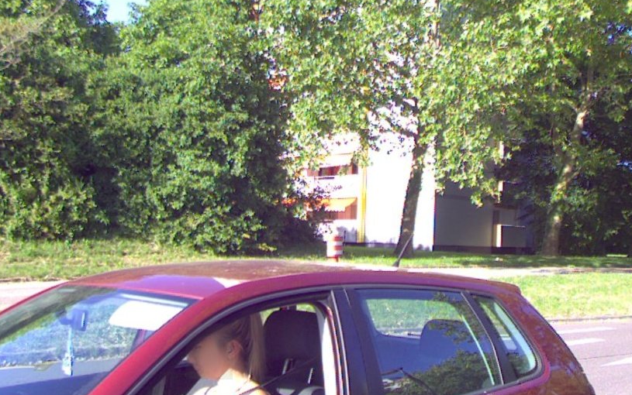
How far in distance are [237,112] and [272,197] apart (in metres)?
2.77

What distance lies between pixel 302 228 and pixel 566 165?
51.1 feet

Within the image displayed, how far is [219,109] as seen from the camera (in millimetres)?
22776

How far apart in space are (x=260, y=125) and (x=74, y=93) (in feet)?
18.4

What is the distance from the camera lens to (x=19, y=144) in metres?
20.6

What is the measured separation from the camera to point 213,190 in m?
22.5

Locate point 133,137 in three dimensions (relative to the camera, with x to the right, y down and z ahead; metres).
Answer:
(-5.30, -1.66, 22.07)

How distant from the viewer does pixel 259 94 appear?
24222 mm

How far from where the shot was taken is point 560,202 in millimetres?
36506

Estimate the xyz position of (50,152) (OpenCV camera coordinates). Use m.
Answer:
(-7.24, -1.16, 20.63)

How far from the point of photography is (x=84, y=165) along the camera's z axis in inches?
858

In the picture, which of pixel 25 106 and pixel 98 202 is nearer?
pixel 25 106

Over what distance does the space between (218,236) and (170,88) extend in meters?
4.74

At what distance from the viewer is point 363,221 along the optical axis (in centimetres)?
4850

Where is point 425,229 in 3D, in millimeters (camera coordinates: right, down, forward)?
(6377, 1862, 45802)

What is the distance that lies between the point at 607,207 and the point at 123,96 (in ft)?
89.1

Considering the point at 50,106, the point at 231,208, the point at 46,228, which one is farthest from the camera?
the point at 231,208

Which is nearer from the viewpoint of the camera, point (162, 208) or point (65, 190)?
point (65, 190)

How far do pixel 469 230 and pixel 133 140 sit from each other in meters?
30.2

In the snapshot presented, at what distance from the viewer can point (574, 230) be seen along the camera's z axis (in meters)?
39.9

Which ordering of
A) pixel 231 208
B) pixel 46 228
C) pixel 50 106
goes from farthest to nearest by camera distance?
pixel 231 208
pixel 50 106
pixel 46 228

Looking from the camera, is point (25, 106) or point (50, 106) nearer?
point (25, 106)

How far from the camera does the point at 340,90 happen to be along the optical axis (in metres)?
22.0
